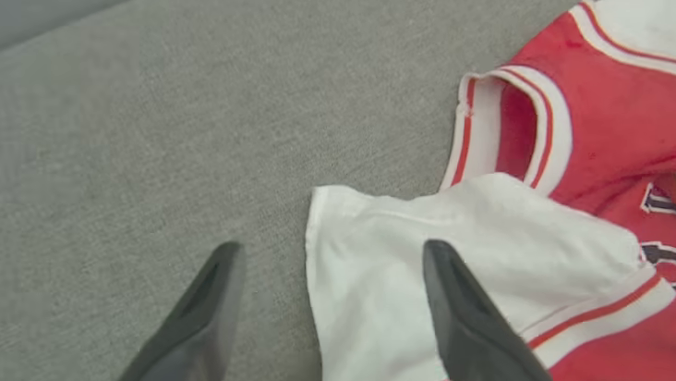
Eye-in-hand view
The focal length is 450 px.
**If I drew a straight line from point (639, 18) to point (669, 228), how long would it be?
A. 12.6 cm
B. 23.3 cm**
A

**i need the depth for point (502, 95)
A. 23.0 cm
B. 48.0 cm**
A

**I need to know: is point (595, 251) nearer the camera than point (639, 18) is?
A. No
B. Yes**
B

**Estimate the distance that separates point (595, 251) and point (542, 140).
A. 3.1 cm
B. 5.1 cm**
B

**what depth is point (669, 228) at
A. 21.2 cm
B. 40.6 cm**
A

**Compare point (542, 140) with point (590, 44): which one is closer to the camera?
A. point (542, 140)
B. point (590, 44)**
A

